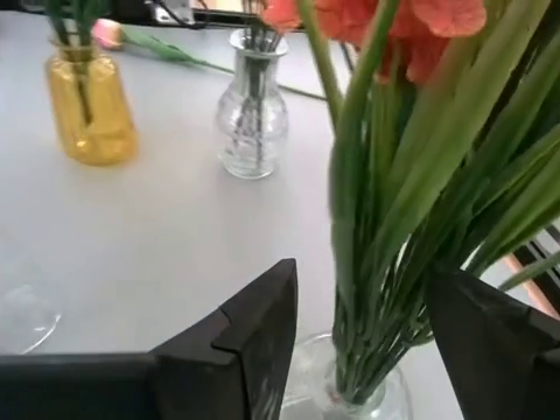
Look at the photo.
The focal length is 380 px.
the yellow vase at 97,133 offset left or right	Left 21.9 centimetres.
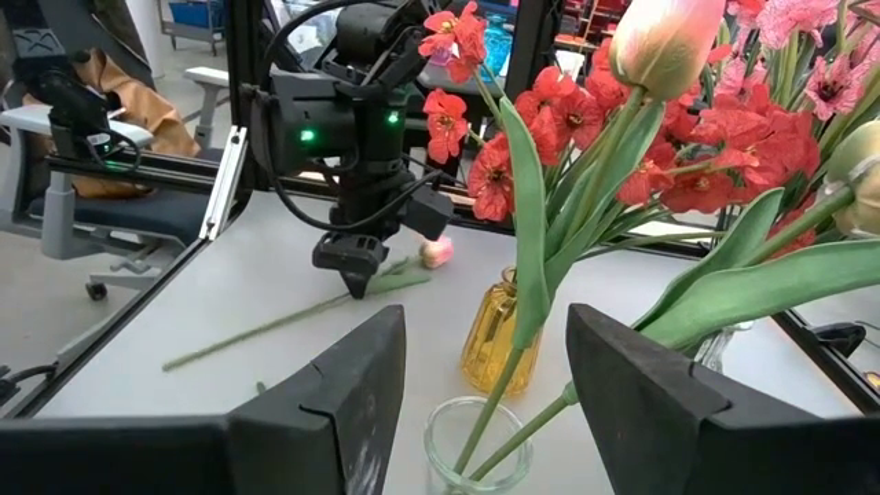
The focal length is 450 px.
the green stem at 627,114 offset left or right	Right 5.7 centimetres.
